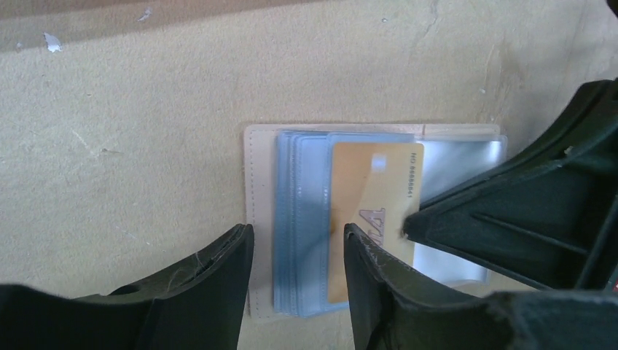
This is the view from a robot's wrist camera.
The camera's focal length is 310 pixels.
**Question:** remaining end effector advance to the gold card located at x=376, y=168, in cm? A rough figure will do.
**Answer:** 3 centimeters

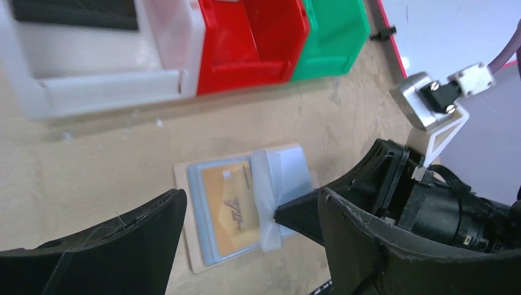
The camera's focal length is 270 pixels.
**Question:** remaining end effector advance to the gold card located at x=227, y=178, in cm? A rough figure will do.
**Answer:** 8 centimeters

